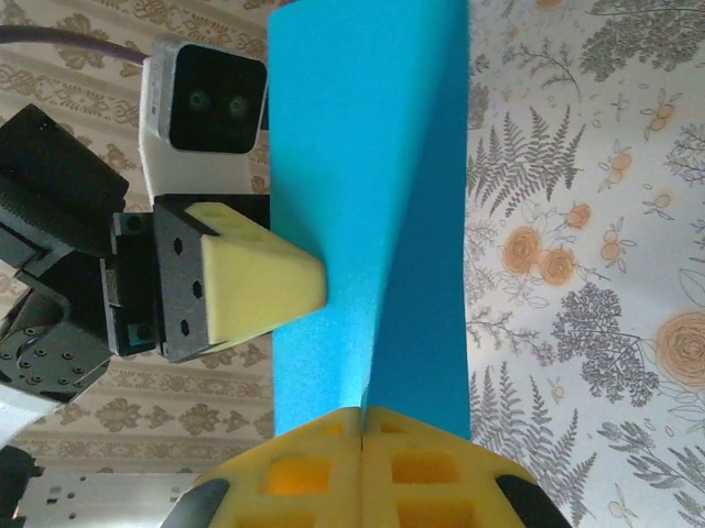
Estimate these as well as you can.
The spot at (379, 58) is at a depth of 11 centimeters.
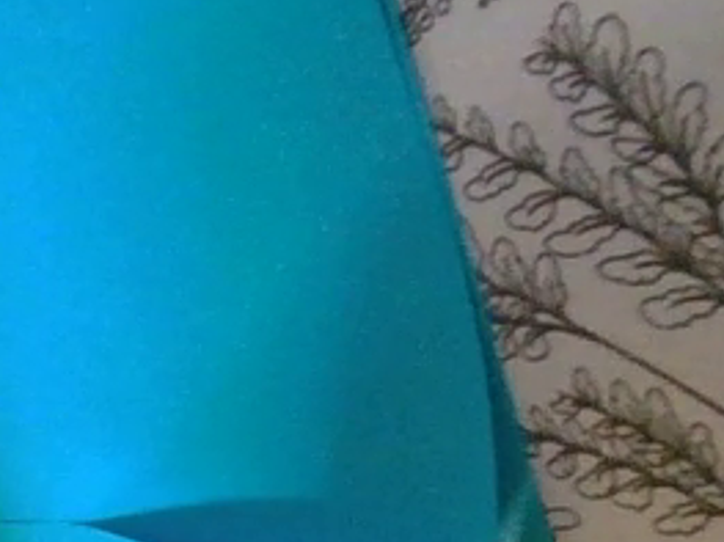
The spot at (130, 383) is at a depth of 11 centimeters.
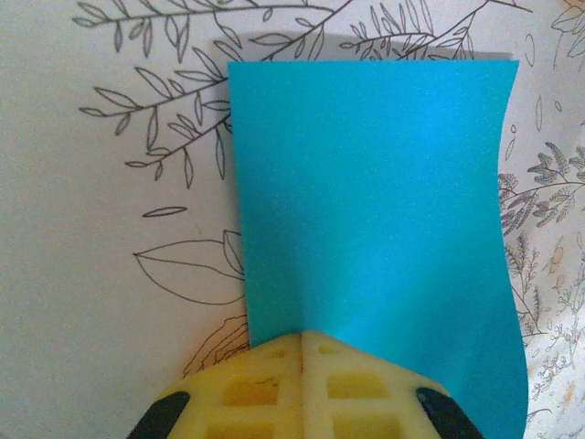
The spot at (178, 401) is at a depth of 6 centimeters.
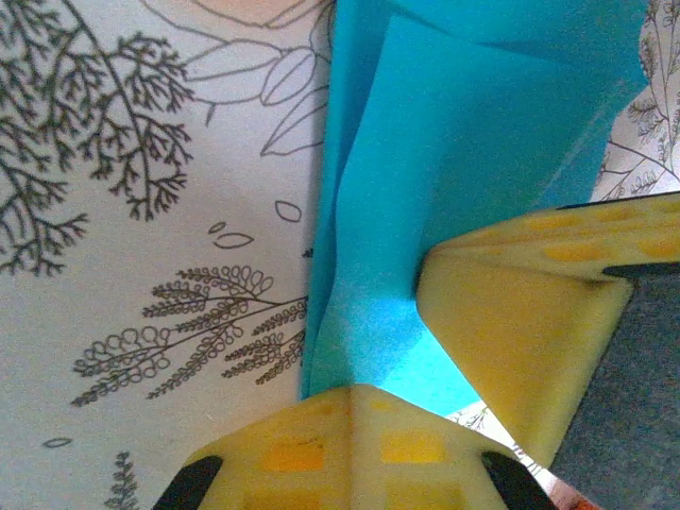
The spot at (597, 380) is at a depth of 6 centimeters.
